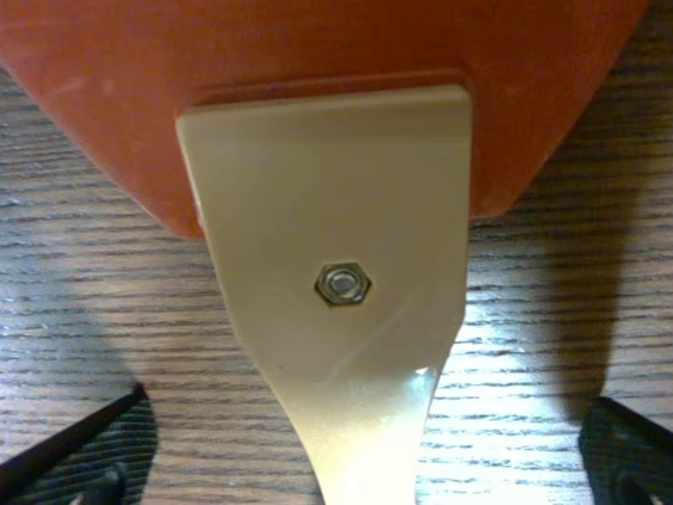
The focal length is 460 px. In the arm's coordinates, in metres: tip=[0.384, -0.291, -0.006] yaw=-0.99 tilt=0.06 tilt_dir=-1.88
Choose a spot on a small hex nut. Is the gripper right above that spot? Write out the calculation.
Small hex nut: at (344, 282)
Going straight down, the gripper lands at: (362, 417)
Offset right in the image ~ -0.003 m
Offset up in the image ~ 0.043 m
Image right, in the arm's axes = (cos(yaw), sin(yaw)) = (cos(-0.99), sin(-0.99)) = (0.549, -0.836)
Image up, in the arm's axes = (-sin(yaw), cos(yaw)) = (0.836, 0.549)
Move = offset right * image right + offset up * image up = -0.003 * (0.549, -0.836) + 0.043 * (0.836, 0.549) = (0.034, 0.026) m
Goal = tip + move = (0.384, -0.291) + (0.034, 0.026) = (0.418, -0.265) m
Length of the move = sqrt(0.034**2 + 0.026**2) = 0.043 m
Lined up (within 0.02 m)? 0.043 >= 0.02, so no
